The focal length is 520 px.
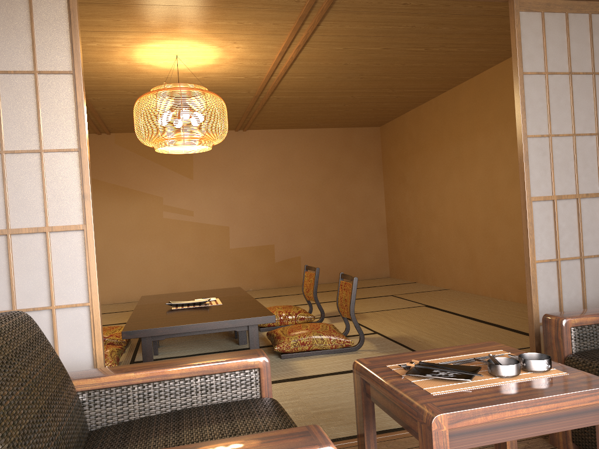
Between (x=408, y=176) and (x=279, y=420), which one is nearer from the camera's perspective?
(x=279, y=420)

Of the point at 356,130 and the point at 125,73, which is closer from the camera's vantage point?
the point at 125,73

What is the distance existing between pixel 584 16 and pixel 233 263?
569 cm

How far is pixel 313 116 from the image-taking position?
7412 millimetres

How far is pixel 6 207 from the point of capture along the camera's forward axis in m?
1.92

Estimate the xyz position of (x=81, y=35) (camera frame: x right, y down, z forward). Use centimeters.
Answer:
(-165, -151, 393)

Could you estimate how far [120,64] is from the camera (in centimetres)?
462

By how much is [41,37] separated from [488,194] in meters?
4.67

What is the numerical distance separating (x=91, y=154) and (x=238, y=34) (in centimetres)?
428

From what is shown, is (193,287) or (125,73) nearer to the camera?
(125,73)

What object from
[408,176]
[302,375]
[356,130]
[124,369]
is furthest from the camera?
[356,130]

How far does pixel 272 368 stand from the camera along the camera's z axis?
11.5ft

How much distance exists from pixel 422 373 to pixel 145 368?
0.85 meters

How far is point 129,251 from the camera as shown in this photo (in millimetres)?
7665

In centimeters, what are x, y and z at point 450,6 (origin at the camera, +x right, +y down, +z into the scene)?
(112, -170, 386)

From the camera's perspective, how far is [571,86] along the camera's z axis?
248 cm

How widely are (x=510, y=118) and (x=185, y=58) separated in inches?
128

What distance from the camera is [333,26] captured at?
4076mm

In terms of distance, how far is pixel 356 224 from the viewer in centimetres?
849

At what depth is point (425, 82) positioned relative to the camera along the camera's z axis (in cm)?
595

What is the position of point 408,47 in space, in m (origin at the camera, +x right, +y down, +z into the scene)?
(0.99, -1.70, 4.69)

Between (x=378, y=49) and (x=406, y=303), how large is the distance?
108 inches

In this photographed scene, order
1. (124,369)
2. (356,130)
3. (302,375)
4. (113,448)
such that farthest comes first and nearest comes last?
(356,130) → (302,375) → (124,369) → (113,448)
